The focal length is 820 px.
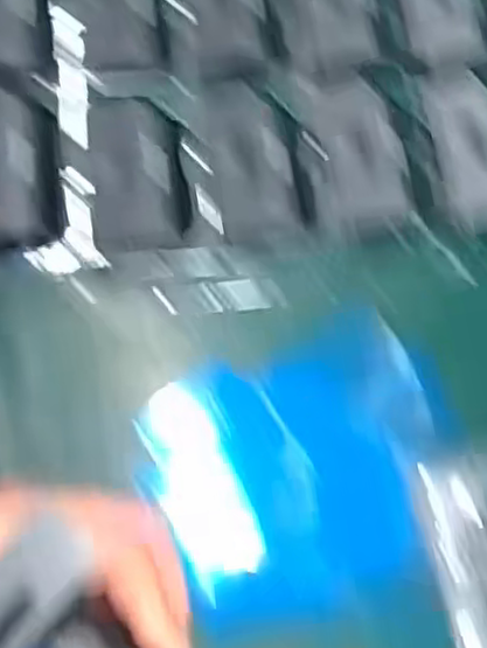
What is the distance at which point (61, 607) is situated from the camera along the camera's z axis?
24.8 centimetres

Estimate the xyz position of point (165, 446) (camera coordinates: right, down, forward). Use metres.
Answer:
(-0.035, 0.053, 0.369)

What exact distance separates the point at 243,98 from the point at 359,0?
0.087 metres

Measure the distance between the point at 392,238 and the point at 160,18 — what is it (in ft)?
0.542

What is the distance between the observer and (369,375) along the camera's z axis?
1.240 feet

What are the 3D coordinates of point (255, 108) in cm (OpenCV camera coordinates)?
(0.6, -10.6, 39.2)

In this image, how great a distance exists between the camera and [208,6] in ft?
1.354

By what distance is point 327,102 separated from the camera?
394mm

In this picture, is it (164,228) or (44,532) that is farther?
(164,228)

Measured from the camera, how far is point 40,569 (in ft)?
0.818

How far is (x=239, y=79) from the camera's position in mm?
398

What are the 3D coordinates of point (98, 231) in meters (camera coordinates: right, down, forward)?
(-0.066, -0.043, 0.370)

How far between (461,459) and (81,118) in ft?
0.770

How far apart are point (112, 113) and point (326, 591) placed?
0.237m

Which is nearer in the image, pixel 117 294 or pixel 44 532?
pixel 44 532

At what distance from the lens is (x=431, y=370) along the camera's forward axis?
38.3 cm

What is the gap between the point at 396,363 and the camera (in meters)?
0.381

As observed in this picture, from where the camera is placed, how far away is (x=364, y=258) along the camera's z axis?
0.392m

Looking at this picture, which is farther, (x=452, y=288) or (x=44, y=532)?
(x=452, y=288)

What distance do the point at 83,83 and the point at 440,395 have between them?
22.5cm

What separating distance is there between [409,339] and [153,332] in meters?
0.118
